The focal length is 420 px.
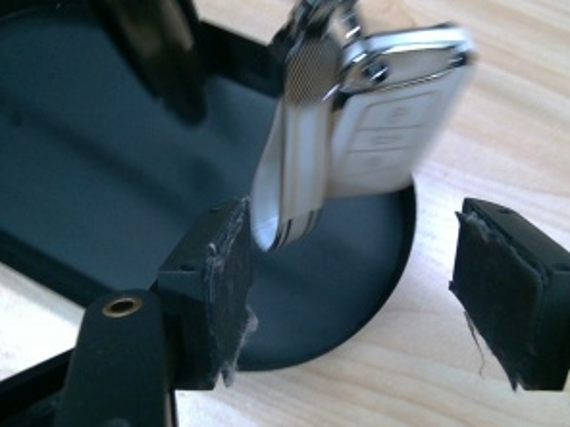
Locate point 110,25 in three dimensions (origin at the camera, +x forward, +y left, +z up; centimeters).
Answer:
(14.2, 5.7, 6.1)

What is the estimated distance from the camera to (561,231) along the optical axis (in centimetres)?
21.3

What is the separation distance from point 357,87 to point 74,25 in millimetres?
229

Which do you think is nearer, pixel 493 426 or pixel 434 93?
pixel 434 93

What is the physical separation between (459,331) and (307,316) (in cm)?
7.7

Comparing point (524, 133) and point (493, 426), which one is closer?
point (493, 426)

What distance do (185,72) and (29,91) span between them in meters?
0.154

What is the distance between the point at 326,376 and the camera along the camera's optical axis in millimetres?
202

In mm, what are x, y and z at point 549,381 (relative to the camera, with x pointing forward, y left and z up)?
(72, -48, -31)

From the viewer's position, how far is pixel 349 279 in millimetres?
212

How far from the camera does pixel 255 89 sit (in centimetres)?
24.9

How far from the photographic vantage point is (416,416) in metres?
0.193

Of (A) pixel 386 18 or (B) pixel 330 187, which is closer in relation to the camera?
(B) pixel 330 187

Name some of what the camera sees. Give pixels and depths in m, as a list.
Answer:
- car key fob (393, 110): 0.126 m
- oval black tray (29, 129): 0.253 m

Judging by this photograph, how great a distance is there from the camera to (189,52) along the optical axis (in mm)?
157

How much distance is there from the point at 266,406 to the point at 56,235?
142 millimetres

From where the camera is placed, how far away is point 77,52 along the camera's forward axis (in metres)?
0.266

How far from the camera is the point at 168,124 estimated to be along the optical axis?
0.247 m
